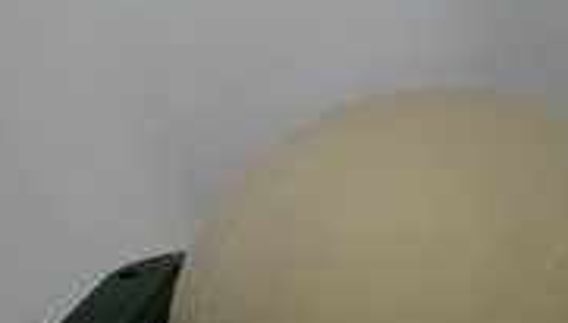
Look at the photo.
Measured from the camera, the surface at (136, 89) is 0.13 m away.
In this image, the depth of the surface at (440, 130) is roughly 0.07 m.
The range from the camera to the surface at (349, 167) is 0.07 m.
The depth of the surface at (296, 152) is 0.08 m.
